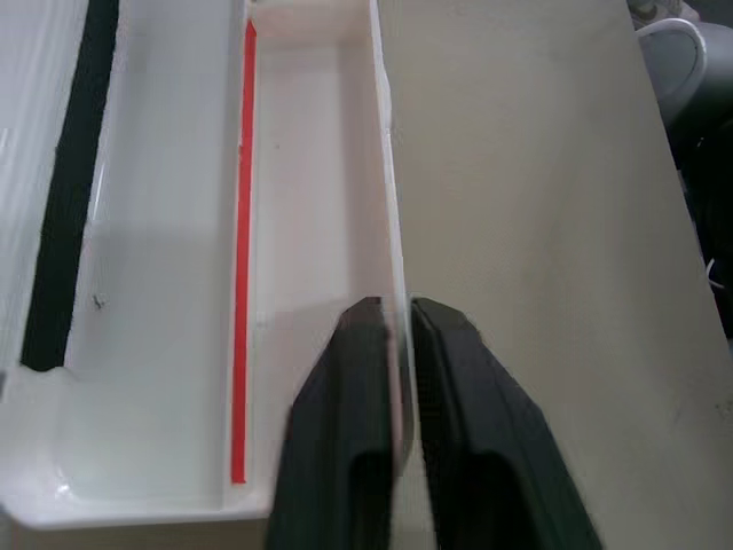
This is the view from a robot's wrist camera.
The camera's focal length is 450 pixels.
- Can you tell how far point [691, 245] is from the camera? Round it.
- around 5 in
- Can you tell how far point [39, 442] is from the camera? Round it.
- around 4 in
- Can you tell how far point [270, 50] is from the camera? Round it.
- around 6 in
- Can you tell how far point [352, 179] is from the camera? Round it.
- around 5 in
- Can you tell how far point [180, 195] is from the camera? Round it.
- around 5 in
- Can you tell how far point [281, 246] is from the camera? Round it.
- around 5 in
